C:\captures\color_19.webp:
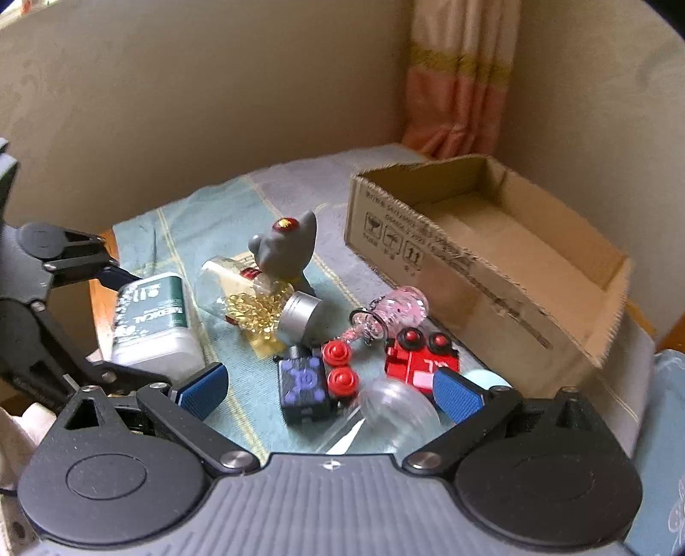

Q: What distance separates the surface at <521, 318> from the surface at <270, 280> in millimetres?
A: 179 mm
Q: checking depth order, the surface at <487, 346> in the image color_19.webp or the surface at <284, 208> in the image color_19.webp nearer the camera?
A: the surface at <487, 346> in the image color_19.webp
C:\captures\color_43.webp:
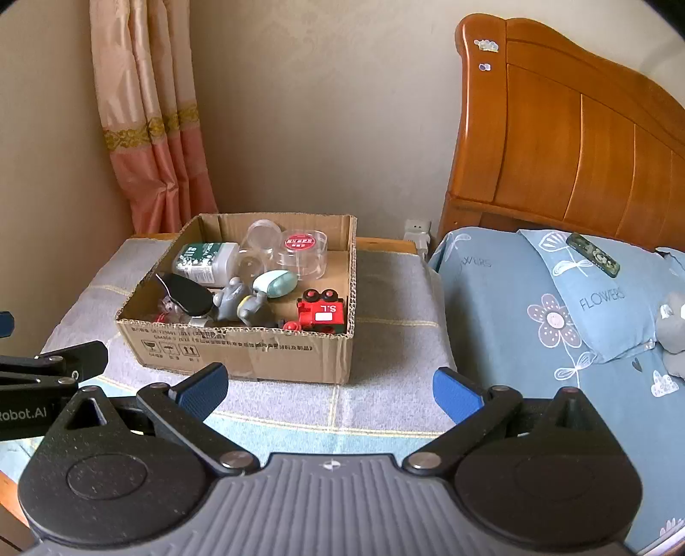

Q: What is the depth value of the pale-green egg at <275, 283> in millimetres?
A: 383 mm
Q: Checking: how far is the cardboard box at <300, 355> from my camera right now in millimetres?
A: 292 mm
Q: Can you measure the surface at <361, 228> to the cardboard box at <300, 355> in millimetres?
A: 843 mm
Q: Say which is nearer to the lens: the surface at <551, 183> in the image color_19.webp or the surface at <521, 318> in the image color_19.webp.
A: the surface at <521, 318> in the image color_19.webp
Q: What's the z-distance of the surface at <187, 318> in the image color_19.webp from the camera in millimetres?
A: 200 mm
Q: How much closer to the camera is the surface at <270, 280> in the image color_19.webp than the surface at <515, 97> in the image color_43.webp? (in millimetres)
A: 367 mm
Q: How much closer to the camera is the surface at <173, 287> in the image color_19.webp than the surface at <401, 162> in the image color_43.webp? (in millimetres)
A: 690 mm
